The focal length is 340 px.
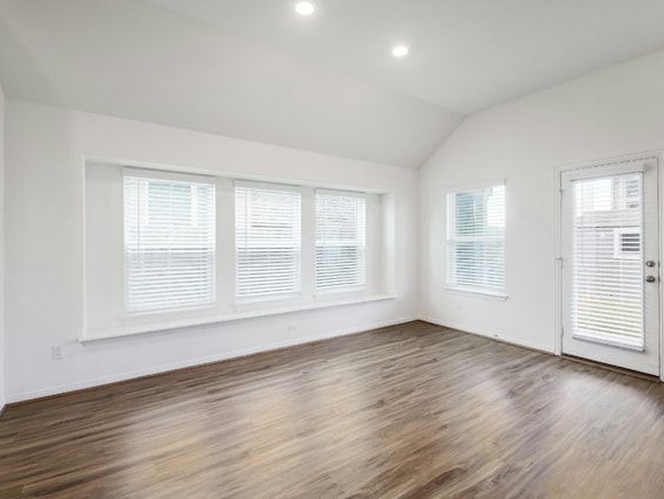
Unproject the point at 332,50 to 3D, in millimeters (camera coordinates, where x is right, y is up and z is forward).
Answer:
(1, 1861, 3208)

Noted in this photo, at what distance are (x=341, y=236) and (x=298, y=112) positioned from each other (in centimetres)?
202

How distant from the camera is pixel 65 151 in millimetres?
3124

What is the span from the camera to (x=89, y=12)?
8.28 feet

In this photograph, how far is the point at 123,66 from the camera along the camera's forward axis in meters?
2.94

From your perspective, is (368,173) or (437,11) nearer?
(437,11)

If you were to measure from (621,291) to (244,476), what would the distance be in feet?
12.7

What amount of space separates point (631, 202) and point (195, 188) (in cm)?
466

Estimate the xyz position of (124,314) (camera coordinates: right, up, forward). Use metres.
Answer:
(-2.19, -0.69, 3.65)

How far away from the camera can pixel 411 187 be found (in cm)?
569

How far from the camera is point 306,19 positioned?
2.75 metres

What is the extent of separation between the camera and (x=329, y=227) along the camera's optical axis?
17.0 feet

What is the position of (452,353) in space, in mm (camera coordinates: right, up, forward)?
(1450, -1252, 4094)

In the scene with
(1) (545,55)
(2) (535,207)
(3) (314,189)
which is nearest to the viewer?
(1) (545,55)

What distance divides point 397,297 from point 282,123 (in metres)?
3.17

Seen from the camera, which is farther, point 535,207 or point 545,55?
point 535,207

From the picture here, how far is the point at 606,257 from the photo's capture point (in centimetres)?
356

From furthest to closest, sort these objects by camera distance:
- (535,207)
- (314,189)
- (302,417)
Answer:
1. (314,189)
2. (535,207)
3. (302,417)

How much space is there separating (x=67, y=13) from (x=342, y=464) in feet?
11.9

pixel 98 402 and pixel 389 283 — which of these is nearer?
pixel 98 402

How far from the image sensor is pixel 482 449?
2202 millimetres

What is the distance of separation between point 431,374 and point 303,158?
2998mm

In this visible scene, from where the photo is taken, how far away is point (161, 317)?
3.84 metres
